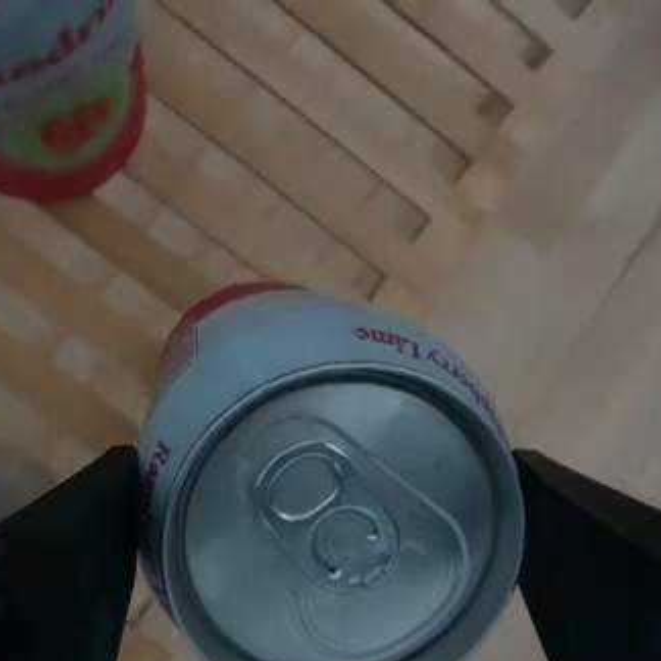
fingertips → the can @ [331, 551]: 0.7 in
